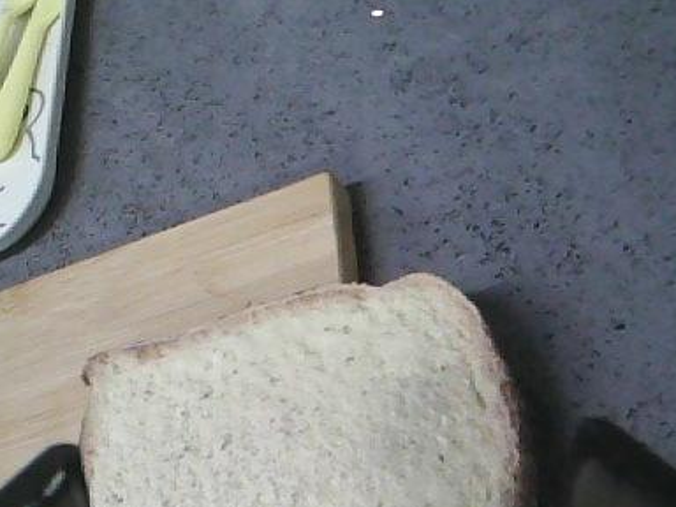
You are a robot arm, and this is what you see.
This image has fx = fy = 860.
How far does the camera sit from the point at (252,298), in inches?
11.7 inches.
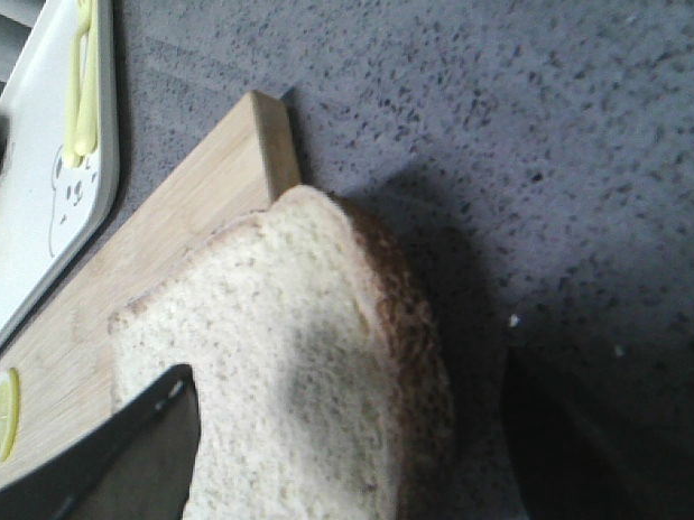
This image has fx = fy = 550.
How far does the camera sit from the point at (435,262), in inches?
6.0 inches.
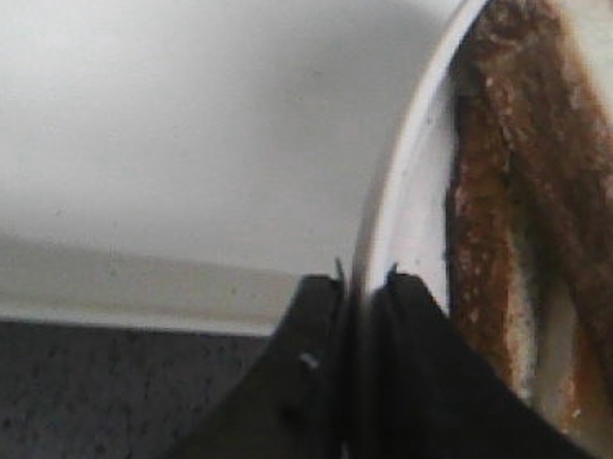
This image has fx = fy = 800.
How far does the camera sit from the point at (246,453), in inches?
3.0 inches.
